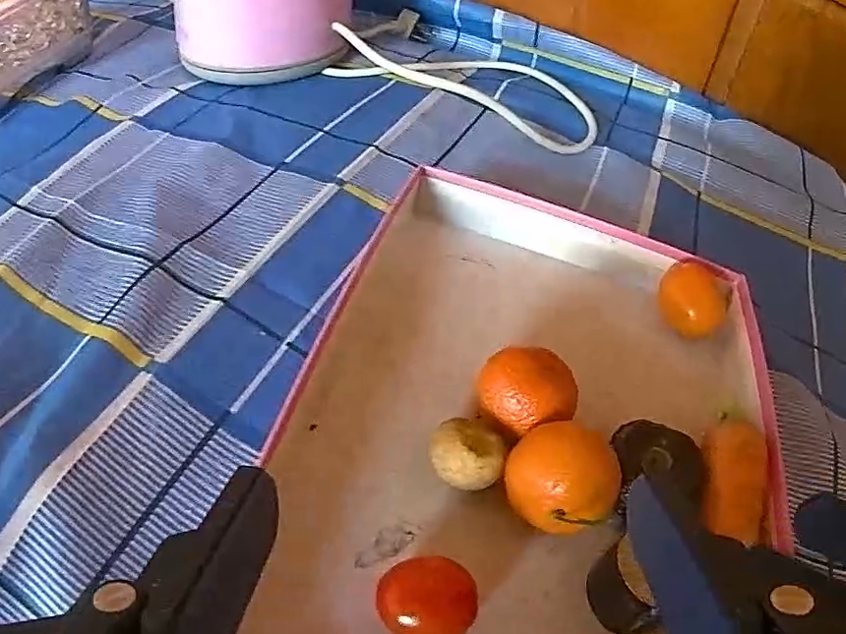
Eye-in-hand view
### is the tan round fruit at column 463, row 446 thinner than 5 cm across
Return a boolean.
true

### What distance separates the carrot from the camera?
22.3 cm

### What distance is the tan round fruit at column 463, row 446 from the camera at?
20.4 cm

